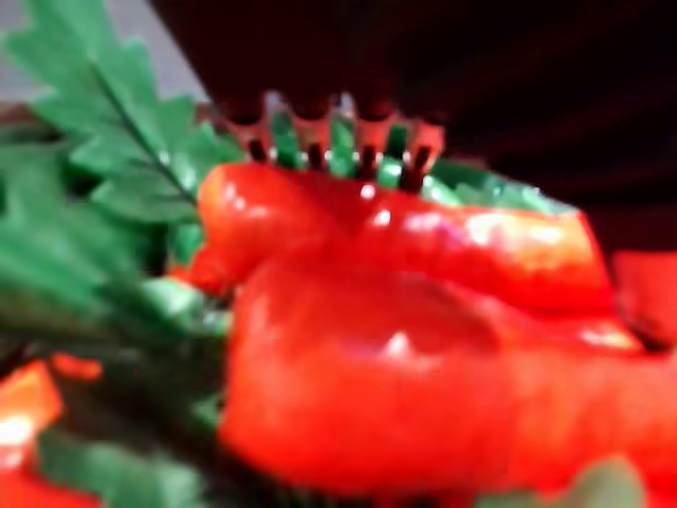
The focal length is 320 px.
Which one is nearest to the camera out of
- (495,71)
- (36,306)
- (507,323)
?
(495,71)

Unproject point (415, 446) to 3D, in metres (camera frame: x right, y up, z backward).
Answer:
(0.013, -0.036, -0.064)

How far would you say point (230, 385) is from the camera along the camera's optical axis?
0.075 metres

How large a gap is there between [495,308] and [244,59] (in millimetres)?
79

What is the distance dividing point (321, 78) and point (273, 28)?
12 millimetres

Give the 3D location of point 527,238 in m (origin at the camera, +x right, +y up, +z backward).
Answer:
(0.052, 0.007, -0.092)

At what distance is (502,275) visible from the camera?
0.292ft

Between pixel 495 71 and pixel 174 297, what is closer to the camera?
pixel 495 71

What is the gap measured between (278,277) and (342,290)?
0.61 inches

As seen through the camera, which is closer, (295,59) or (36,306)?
(295,59)

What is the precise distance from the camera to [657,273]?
7.6cm

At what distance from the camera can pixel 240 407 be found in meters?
0.071

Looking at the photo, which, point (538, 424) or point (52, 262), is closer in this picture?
point (538, 424)

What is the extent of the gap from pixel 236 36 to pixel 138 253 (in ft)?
0.365

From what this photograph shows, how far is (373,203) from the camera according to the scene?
0.088m

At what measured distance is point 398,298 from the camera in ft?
0.236

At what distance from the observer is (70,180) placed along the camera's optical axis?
135 millimetres

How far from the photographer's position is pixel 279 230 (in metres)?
0.081

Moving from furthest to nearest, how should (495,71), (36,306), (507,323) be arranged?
(36,306)
(507,323)
(495,71)

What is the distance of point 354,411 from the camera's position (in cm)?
6.0

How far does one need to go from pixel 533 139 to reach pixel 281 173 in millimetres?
60

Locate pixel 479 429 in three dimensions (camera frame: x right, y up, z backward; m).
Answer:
(0.027, -0.033, -0.065)

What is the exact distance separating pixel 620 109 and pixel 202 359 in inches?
4.92
